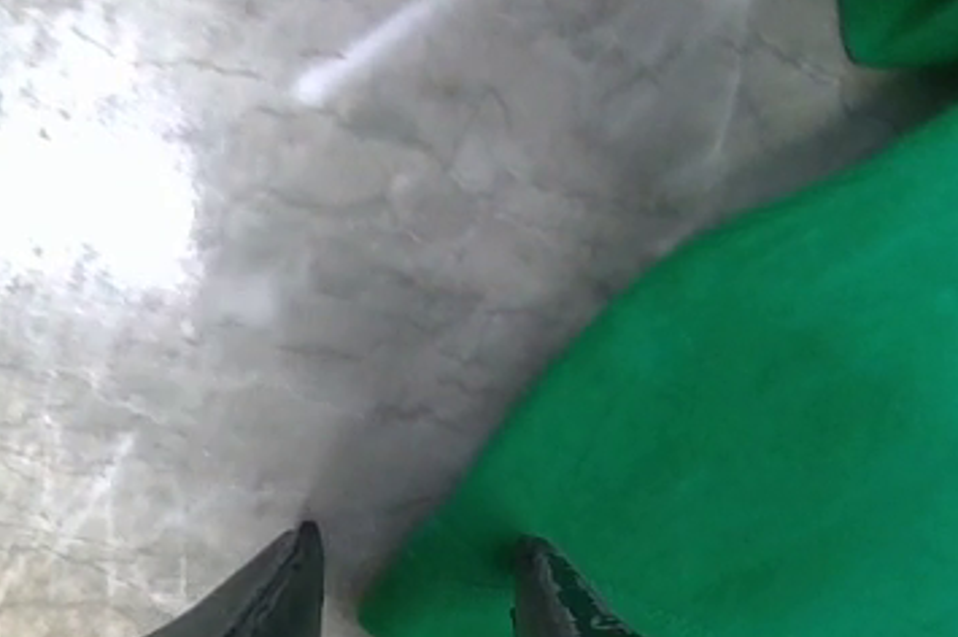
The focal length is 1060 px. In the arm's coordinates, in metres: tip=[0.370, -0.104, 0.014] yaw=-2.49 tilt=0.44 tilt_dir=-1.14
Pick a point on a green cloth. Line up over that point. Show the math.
Green cloth: pixel (937, 457)
Spot straight below the gripper: (414, 546)
Gap right in the image ≈ 0.072 m
Gap up in the image ≈ 0.015 m
Image right, in the arm's axes = (cos(yaw), sin(yaw)) = (cos(-2.49), sin(-2.49)) = (-0.795, -0.606)
Image up, in the arm's axes = (-sin(yaw), cos(yaw)) = (0.606, -0.795)
Move = gap right × image right + gap up × image up = 0.072 × (-0.795, -0.606) + 0.015 × (0.606, -0.795) = (-0.048, -0.056) m
Target = tip + move = (0.370, -0.104) + (-0.048, -0.056) = (0.322, -0.160) m
Length of the move = √((-0.048)² + (-0.056)²) = 0.074 m
Lined up already (within 0.02 m)? 0.074 ≥ 0.02, so no
